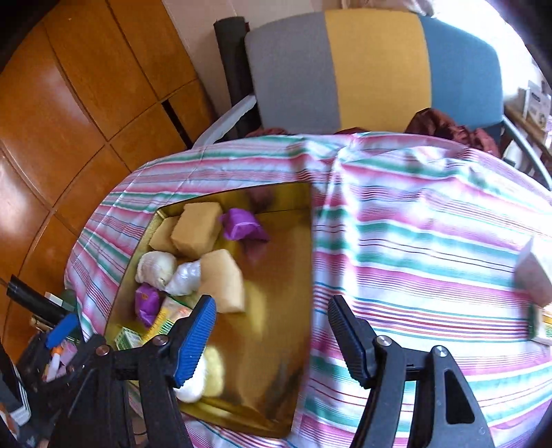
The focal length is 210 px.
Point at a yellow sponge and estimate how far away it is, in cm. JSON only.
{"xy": [196, 231], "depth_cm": 27.5}
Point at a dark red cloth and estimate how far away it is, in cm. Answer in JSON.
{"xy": [428, 122], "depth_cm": 38.5}
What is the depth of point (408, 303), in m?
0.187
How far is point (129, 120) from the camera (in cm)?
72.8
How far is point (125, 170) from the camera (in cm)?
79.4
